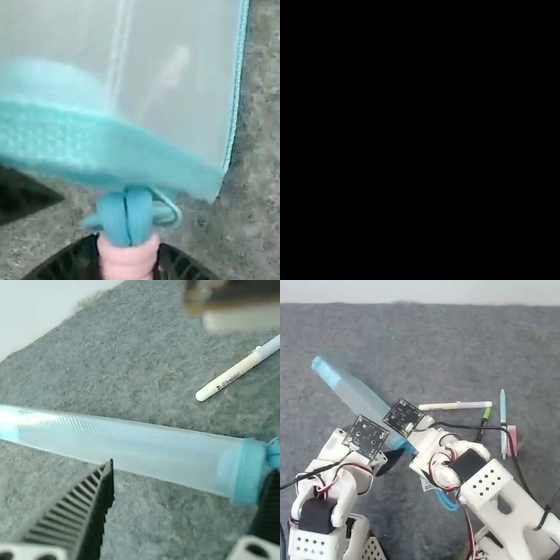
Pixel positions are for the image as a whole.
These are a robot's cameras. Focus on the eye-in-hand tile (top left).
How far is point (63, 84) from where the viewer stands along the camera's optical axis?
12.6cm

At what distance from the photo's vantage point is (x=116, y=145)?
122mm

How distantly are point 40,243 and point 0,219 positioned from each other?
0.265ft

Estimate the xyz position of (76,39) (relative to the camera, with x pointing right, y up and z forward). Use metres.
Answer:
(-0.017, 0.026, 0.130)

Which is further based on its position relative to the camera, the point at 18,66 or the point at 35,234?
the point at 35,234

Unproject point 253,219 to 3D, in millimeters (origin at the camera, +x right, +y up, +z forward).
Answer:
(48, -33, 199)

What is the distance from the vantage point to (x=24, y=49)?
130mm

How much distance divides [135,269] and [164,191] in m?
0.025

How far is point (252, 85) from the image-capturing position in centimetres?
20.7

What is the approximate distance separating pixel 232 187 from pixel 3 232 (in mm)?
94

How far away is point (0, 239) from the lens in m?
0.191

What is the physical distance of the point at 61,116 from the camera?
120 mm

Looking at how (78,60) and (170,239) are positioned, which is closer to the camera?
(78,60)

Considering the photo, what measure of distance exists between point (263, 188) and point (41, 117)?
0.375 ft

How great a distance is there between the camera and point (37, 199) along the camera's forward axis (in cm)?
12.4

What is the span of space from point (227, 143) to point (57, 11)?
9.3 cm

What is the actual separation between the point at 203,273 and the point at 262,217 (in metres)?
0.090

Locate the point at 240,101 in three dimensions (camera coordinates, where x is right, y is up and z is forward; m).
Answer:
(0.043, 0.016, 0.206)

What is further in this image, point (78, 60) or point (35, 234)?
point (35, 234)

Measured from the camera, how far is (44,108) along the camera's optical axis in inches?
4.74

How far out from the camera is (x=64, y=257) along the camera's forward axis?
0.123m
